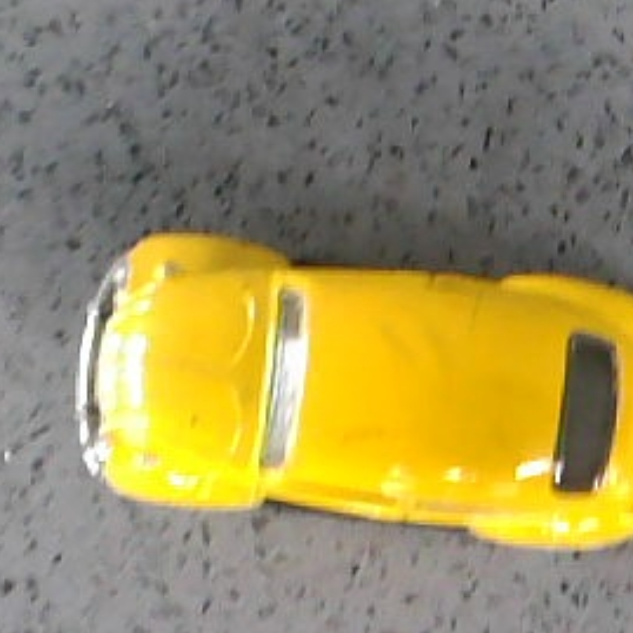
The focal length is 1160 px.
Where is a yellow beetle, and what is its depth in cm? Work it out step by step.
Position in the image: (401, 401)
Edges: (379, 520), (407, 272)
Size in the image = √((407 − 379)² + (520 − 272)²) = 250 px
Actual size ≈ 4.1 cm
Depth = focal length × actual size / size in the image = 1160 × 4.1 / 250 = 19.0 cm
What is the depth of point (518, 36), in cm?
22.0
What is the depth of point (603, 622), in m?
0.218
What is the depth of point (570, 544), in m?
0.198
